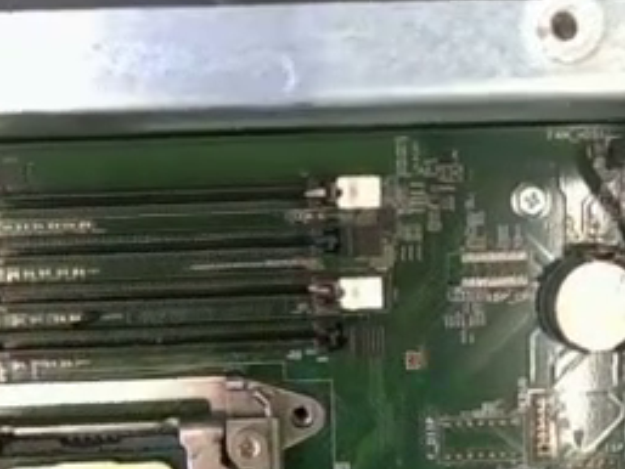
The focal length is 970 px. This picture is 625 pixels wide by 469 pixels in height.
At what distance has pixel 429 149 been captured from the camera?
218 mm

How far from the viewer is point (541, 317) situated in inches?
8.68

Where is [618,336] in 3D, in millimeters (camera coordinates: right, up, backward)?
(69, -23, -216)

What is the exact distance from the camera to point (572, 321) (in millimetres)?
216

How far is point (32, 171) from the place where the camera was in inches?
8.32

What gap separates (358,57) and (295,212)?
0.485ft

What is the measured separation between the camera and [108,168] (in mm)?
212

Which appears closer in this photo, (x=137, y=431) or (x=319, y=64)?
(x=319, y=64)

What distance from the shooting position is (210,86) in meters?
0.065

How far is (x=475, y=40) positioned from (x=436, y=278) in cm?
15.5

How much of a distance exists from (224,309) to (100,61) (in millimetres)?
152

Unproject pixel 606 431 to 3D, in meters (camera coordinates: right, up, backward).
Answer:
(0.069, -0.046, -0.223)

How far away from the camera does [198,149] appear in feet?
0.698

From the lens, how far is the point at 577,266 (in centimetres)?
21.6

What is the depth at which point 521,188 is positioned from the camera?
0.220 m

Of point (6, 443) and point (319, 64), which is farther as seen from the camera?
point (6, 443)

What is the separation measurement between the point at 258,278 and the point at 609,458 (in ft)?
0.303

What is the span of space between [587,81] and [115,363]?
0.539 feet

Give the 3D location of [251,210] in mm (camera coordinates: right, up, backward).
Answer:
(-13, 5, -213)

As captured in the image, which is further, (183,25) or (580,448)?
(580,448)

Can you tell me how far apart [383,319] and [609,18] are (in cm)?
15.6
